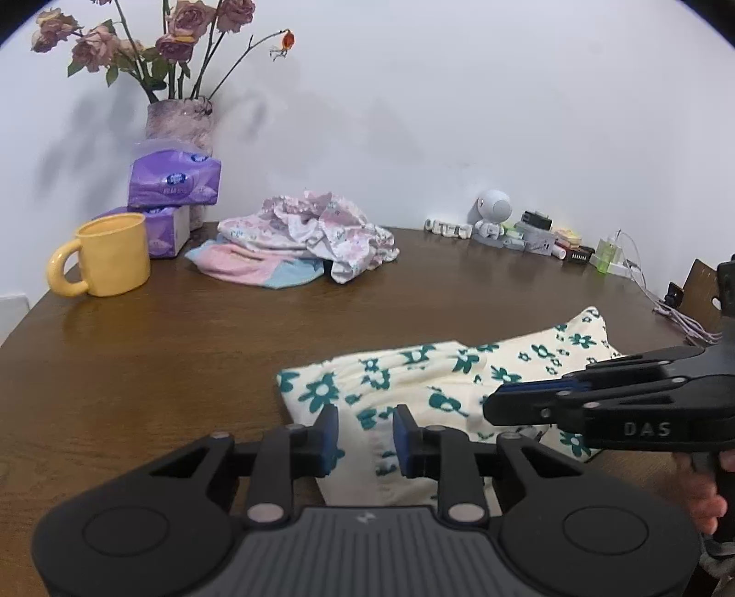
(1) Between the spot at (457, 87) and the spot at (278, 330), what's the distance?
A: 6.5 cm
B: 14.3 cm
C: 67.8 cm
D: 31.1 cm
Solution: C
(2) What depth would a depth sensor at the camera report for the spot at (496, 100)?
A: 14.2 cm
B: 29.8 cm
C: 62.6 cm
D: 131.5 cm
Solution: C
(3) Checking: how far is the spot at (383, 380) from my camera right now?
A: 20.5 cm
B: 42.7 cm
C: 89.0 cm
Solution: A
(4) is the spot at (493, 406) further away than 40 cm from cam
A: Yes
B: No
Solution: B
